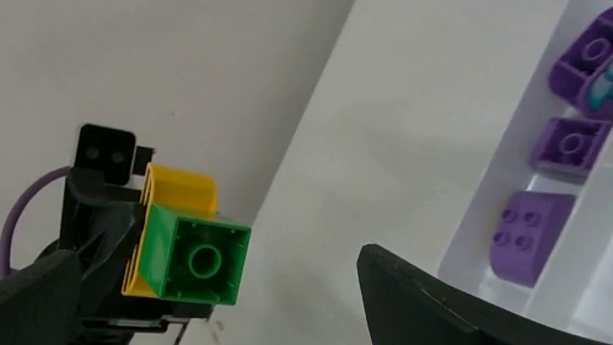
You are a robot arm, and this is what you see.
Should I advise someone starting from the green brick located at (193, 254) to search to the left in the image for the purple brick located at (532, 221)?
no

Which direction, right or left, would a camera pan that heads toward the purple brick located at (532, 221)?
right

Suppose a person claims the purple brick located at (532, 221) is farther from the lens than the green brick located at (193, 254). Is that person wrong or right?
right

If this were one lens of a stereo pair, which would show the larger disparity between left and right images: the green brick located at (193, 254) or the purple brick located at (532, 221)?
the green brick

